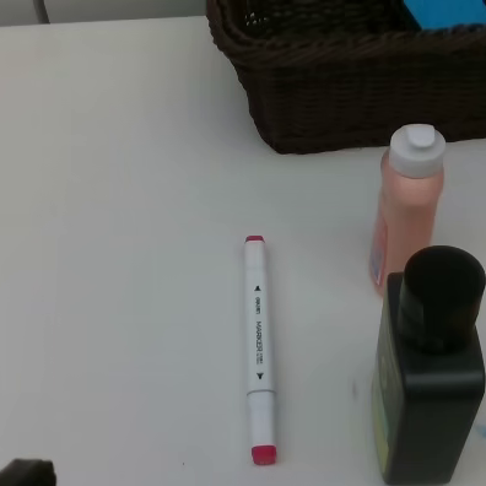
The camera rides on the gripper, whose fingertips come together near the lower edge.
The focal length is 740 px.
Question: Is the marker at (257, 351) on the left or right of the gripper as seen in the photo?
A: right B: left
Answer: B

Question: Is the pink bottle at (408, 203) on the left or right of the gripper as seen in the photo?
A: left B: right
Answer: B

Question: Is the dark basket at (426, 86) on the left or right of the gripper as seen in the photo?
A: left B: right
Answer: B

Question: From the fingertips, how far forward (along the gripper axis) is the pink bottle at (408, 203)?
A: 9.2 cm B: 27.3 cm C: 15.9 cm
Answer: B

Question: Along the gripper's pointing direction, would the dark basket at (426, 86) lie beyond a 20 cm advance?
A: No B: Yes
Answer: B

